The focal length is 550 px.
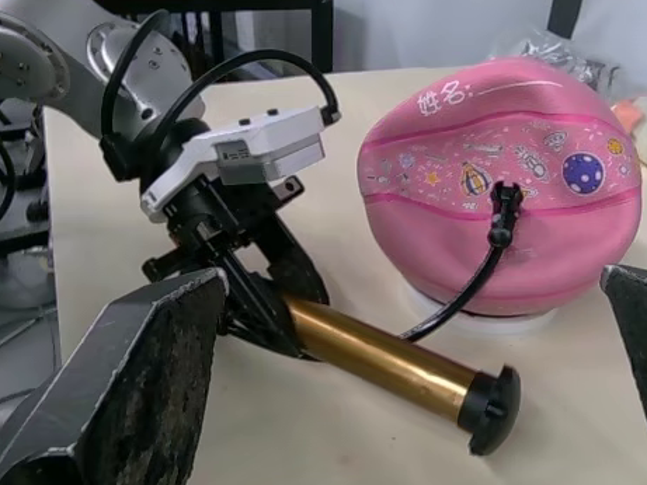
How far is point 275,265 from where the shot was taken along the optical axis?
1.142 feet

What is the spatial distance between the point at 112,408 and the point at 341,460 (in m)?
0.225

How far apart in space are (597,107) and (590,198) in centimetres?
5.8

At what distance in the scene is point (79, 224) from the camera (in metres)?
0.453

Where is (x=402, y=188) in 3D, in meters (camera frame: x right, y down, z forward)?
(0.051, -0.035, 0.355)

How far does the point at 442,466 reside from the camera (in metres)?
0.265

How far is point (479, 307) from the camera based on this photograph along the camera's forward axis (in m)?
0.335

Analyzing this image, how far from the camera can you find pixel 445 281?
0.336 meters

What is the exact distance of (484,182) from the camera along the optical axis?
34.2 centimetres

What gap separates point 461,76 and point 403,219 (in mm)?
98

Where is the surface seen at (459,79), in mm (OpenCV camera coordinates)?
(86, -103, 345)

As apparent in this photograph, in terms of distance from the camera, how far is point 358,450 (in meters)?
0.272

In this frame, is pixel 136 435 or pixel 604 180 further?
pixel 604 180

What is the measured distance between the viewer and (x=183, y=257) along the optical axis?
1.020 feet

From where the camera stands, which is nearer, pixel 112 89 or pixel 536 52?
pixel 112 89

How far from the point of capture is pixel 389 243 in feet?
1.165

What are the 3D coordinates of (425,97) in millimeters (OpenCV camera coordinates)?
(66, -93, 352)

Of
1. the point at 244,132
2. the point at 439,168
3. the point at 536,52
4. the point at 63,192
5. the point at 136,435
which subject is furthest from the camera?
the point at 536,52

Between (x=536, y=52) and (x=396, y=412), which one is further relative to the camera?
(x=536, y=52)

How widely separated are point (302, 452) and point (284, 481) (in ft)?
0.059

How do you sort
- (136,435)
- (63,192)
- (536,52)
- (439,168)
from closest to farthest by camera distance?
(136,435) → (439,168) → (63,192) → (536,52)

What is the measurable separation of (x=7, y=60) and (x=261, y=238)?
16.5 cm

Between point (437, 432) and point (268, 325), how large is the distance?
0.107 metres
